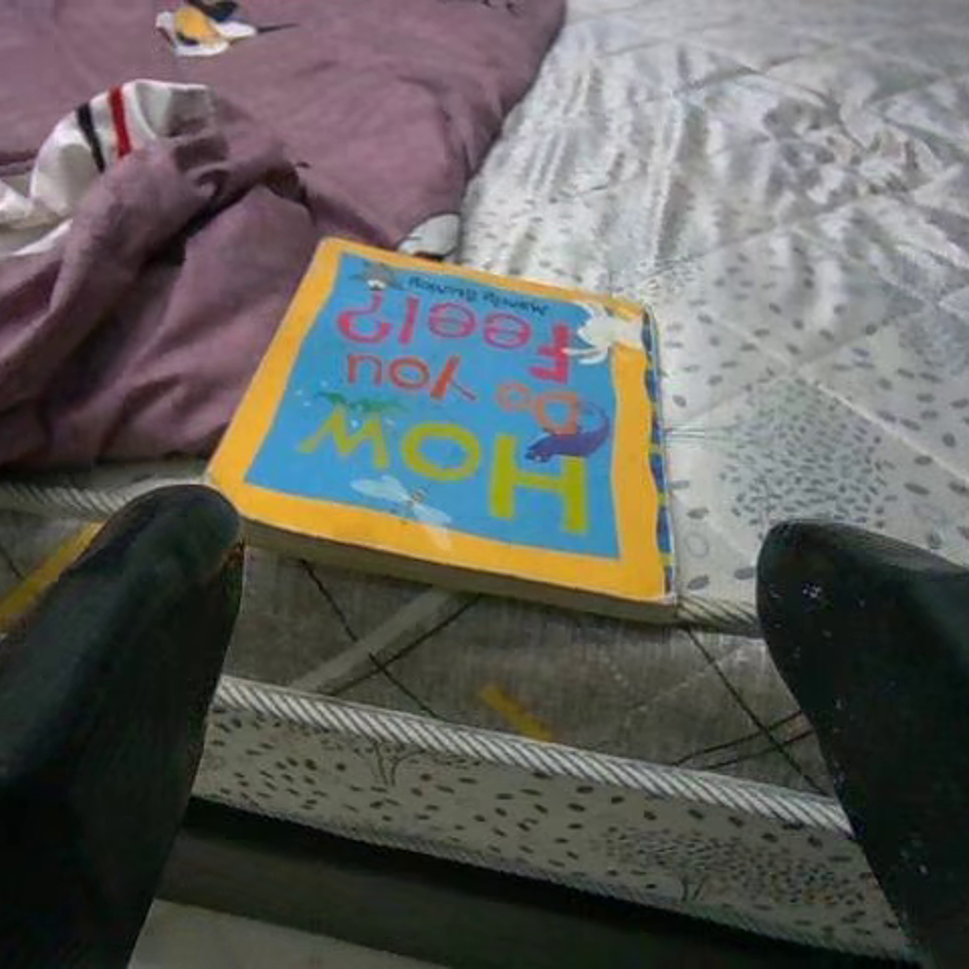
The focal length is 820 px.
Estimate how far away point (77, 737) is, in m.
0.059
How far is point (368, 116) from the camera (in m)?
0.509
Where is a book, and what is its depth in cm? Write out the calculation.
Location: (449, 424)
Endpoints: (251, 384), (662, 470)
Apparent span = sqrt((662 - 251)**2 + (470 - 384)**2) = 420 px
Physical span ~ 16.4 cm
Depth = focal length * physical span / apparent span = 820 * 16.4 / 420 = 32.0 cm
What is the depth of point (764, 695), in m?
0.281
